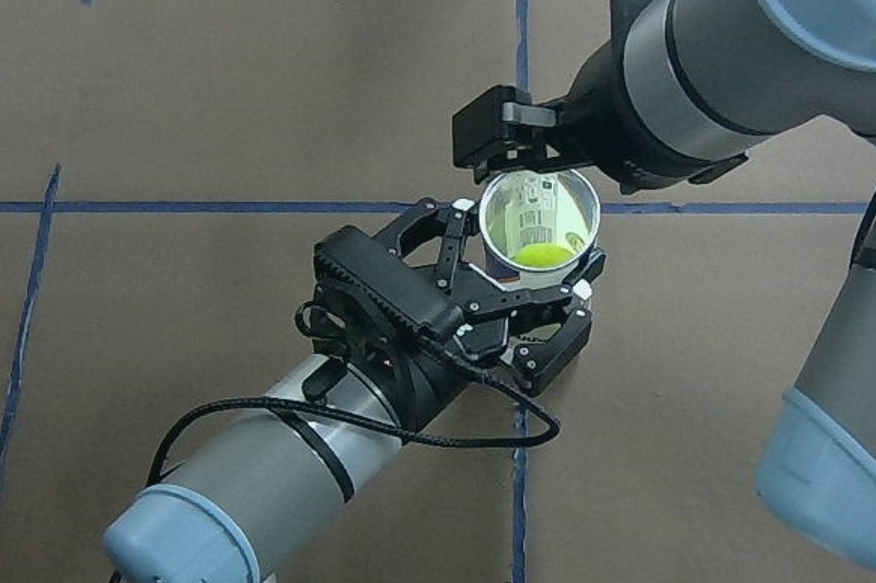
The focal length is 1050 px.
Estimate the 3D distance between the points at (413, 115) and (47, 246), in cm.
32.7
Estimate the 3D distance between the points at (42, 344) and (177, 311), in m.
0.109
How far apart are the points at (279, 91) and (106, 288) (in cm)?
22.8
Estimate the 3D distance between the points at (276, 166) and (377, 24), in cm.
16.9
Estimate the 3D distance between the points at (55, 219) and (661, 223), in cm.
51.1
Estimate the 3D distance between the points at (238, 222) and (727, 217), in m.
0.414
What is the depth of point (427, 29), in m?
0.957
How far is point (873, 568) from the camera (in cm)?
79.1
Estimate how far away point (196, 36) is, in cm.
95.2
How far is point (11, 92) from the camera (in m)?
0.934
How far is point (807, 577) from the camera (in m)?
0.790
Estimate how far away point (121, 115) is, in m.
0.927
